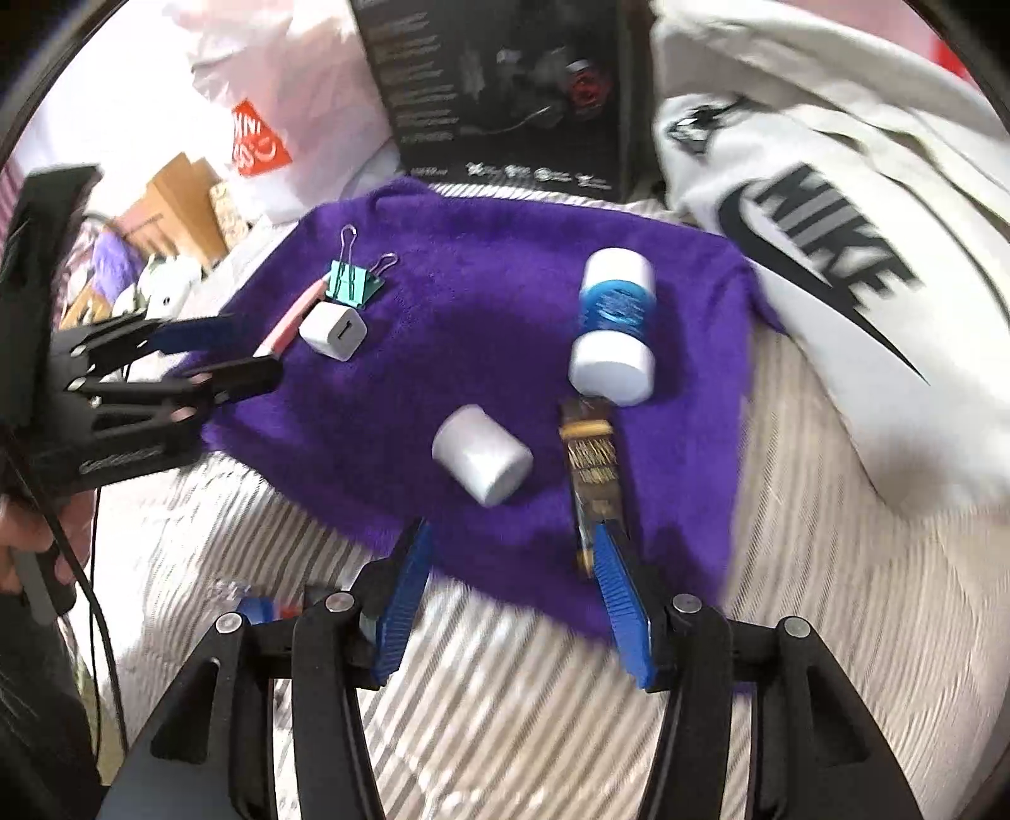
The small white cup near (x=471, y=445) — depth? 0.151 m.
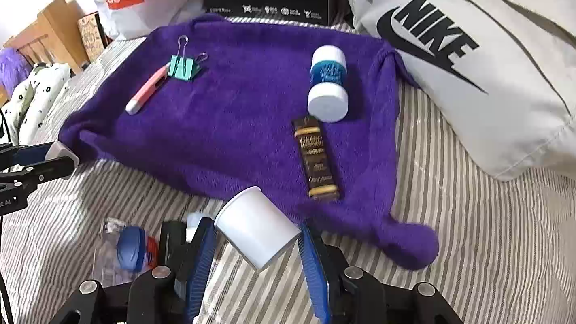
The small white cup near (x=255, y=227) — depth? 0.104 m.
